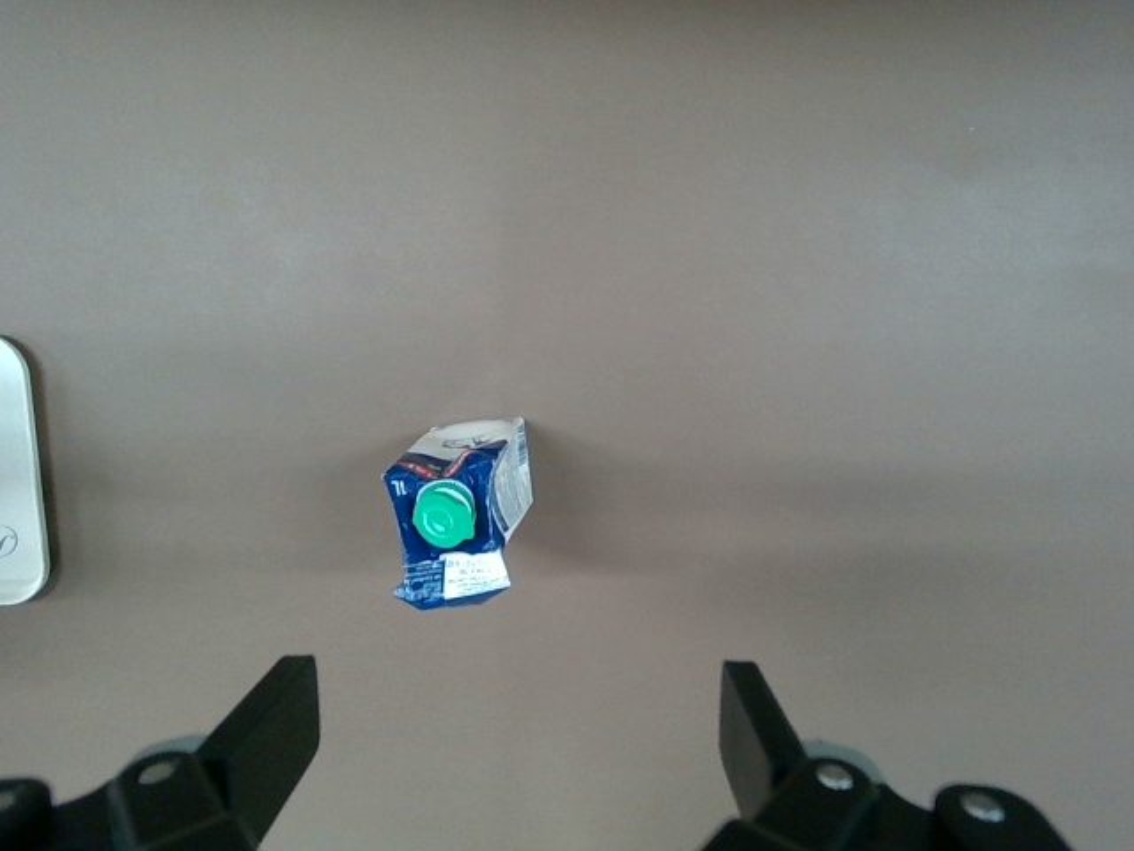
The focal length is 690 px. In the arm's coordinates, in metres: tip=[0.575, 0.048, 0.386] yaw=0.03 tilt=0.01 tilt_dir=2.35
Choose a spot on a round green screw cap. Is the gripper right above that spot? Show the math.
Round green screw cap: at (447, 506)
Where the gripper would land: (556, 450)
Offset right in the picture ~ -0.054 m
Offset up in the picture ~ -0.003 m
Picture right, in the arm's axes = (cos(yaw), sin(yaw)) = (cos(0.03), sin(0.03)) = (1.000, 0.030)
Picture up, in the arm's axes = (-sin(yaw), cos(yaw)) = (-0.030, 1.000)
Move = offset right * picture right + offset up * picture up = -0.054 * (1.000, 0.030) + (-0.003) * (-0.030, 1.000) = (-0.054, -0.005) m
Target = tip + move = (0.575, 0.048) + (-0.054, -0.005) = (0.521, 0.043) m
Length of the move = sqrt((-0.054)**2 + (-0.005)**2) = 0.054 m
Lined up (within 0.02 m)? 0.054 >= 0.02, so no
